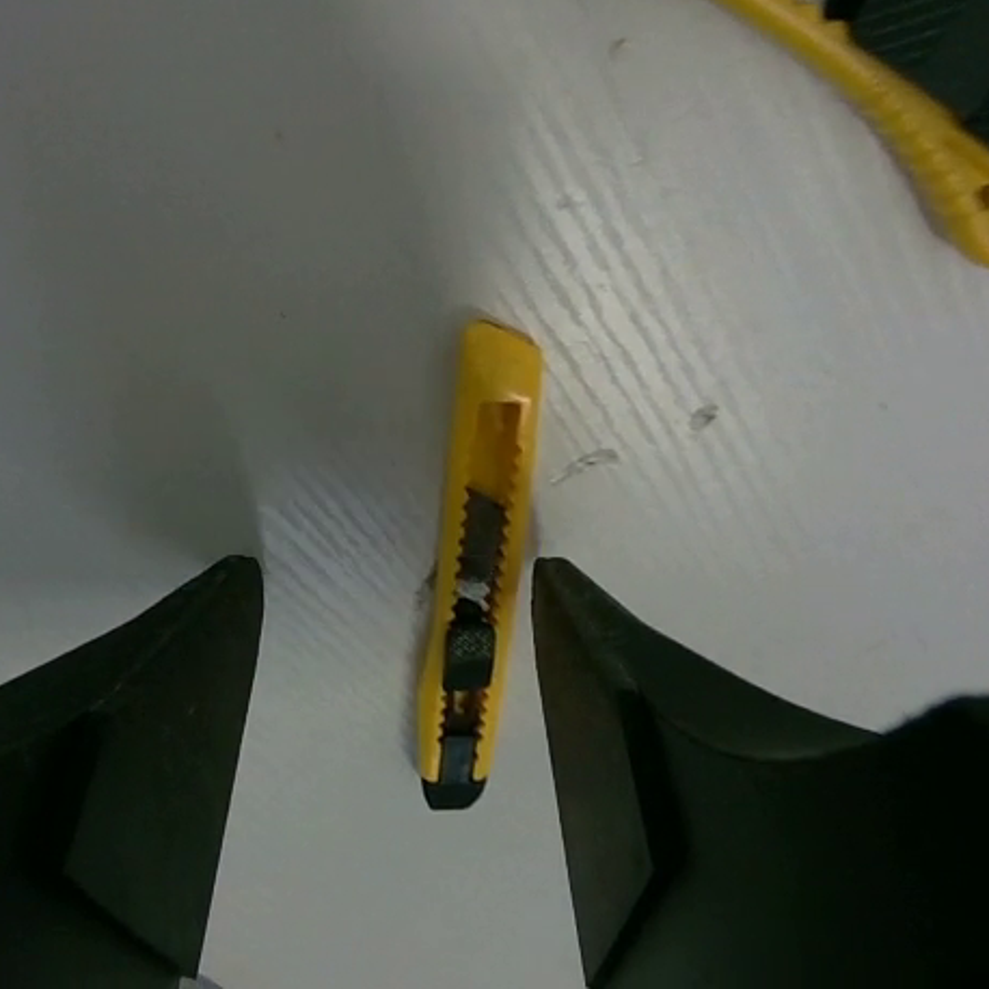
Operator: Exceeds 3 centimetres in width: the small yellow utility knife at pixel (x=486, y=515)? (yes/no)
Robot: no
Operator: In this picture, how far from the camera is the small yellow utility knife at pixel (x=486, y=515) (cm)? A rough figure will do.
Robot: 14 centimetres
